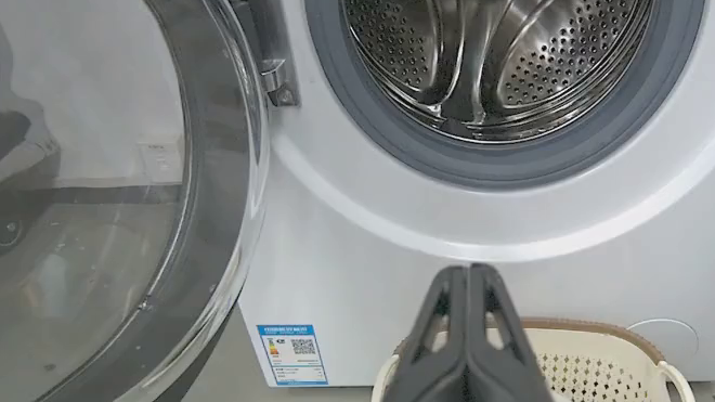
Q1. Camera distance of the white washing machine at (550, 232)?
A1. 54.2 cm

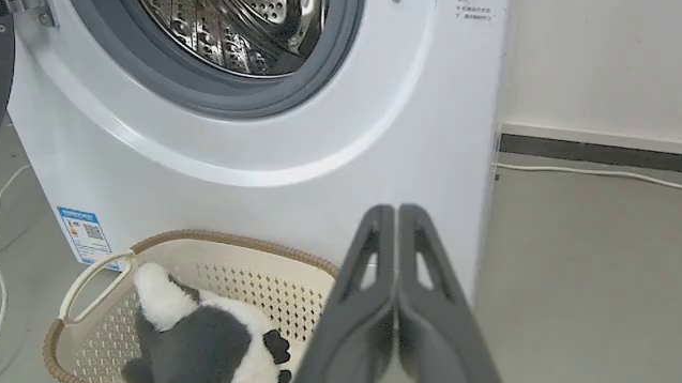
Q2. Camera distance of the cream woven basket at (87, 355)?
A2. 62.2 cm

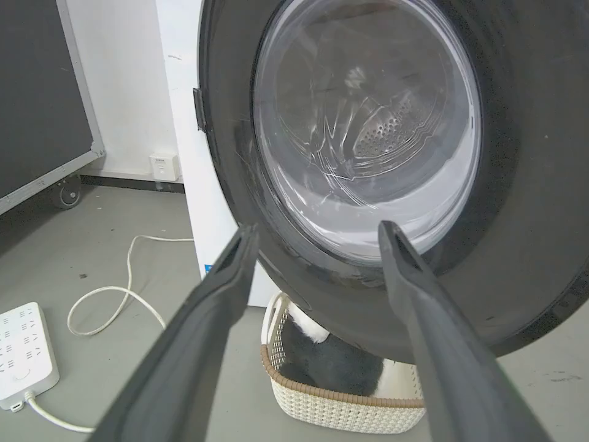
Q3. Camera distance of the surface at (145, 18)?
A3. 94.0 cm

